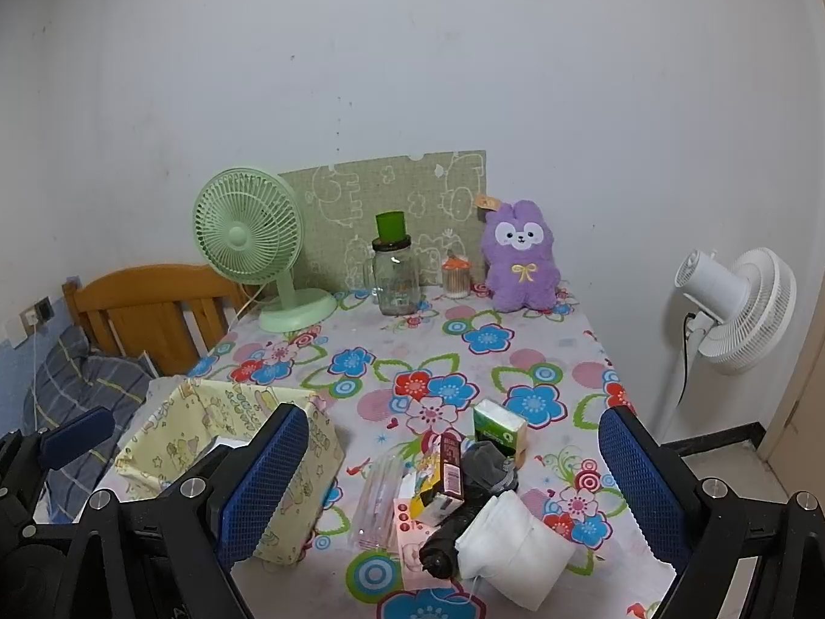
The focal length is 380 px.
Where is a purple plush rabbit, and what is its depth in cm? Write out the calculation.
Pixel: (518, 240)
Edge pixels: (487, 261), (552, 252)
Span in pixels = √((552 - 487)² + (261 - 252)²) = 66 px
Real span ≈ 12.2 cm
Depth = focal length × real span / span in pixels = 380 × 12.2 / 66 = 70.2 cm
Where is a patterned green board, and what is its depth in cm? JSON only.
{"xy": [339, 198], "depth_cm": 74.7}
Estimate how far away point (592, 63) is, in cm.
60.5
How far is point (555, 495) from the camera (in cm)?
32.0
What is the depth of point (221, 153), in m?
0.692
